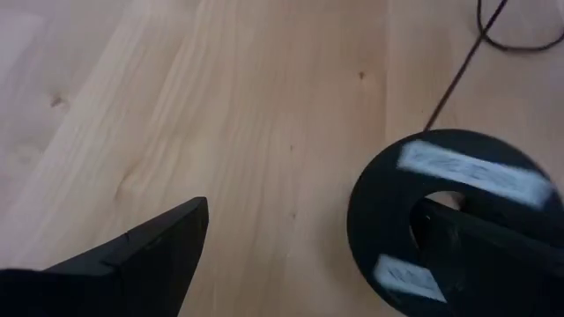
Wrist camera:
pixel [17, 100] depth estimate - 14.9 centimeters.
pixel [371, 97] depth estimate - 16.4 centimeters.
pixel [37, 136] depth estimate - 14.1 centimeters.
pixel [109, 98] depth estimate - 15.3 centimeters.
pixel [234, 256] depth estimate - 12.5 centimeters.
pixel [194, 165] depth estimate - 14.0 centimeters.
